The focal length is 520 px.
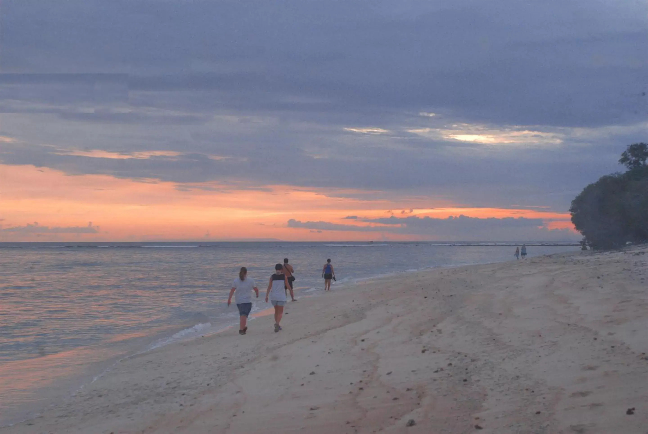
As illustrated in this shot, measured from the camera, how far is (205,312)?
19531mm

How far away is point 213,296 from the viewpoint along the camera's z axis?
82.1ft

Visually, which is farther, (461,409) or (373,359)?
(373,359)

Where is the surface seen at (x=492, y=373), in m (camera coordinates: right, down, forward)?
(2.14, 1.99, 6.56)

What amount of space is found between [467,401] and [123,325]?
13.7 m

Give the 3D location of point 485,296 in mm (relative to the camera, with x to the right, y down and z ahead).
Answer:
(4025, 1978, 12875)

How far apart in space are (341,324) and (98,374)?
17.6 feet

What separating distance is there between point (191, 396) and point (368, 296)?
1160cm

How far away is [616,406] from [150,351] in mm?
9981

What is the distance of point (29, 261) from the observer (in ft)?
229

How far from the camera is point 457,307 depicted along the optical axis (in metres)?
11.8

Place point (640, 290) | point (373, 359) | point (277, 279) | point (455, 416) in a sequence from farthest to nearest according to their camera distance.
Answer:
point (277, 279), point (640, 290), point (373, 359), point (455, 416)

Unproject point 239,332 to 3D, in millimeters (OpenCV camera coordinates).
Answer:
(-2111, 2883, 12969)

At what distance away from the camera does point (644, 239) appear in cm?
3378

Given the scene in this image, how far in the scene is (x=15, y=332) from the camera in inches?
599

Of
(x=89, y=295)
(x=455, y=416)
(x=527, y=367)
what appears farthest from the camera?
(x=89, y=295)

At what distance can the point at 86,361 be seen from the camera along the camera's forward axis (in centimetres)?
1155

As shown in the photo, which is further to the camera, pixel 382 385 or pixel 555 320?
pixel 555 320

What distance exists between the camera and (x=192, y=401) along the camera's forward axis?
7336mm

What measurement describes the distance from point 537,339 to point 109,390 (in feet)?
22.9

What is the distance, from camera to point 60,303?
73.6 feet

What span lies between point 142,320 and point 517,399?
1478 cm

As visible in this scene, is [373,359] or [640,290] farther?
[640,290]
